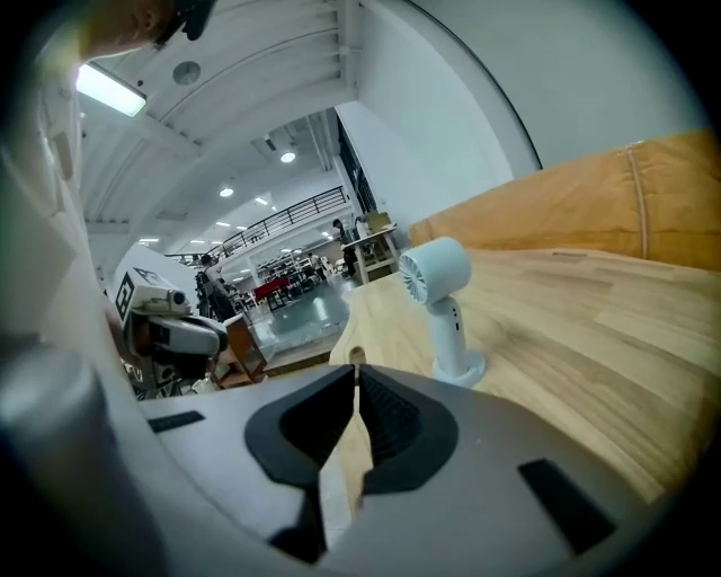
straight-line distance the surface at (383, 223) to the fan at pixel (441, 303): 76 inches
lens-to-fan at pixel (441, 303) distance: 6 inches
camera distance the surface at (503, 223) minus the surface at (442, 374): 15 inches
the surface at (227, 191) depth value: 176 inches
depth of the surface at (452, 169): 31 inches
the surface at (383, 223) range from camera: 77 inches
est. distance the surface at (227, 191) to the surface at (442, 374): 274 inches
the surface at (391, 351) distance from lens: 12 inches
